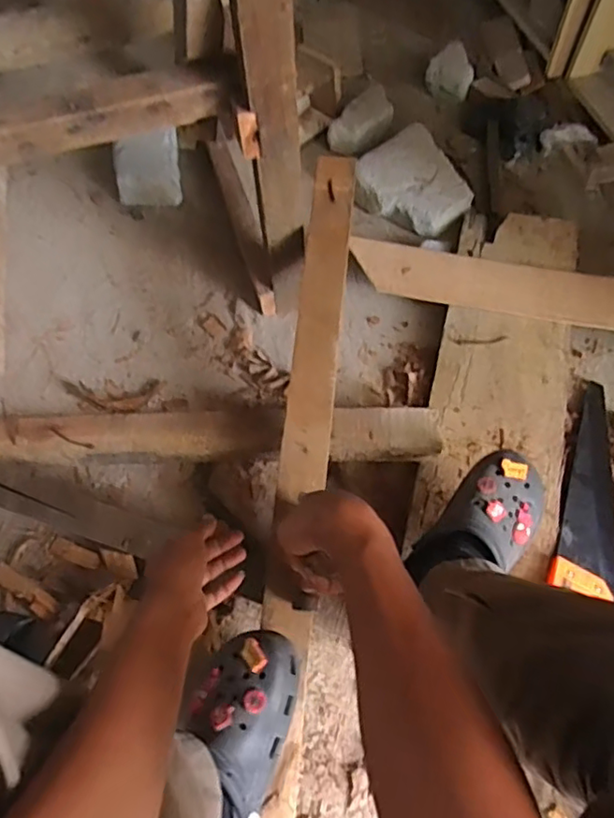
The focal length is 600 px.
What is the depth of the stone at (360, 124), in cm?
115.1
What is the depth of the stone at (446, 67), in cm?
124.0
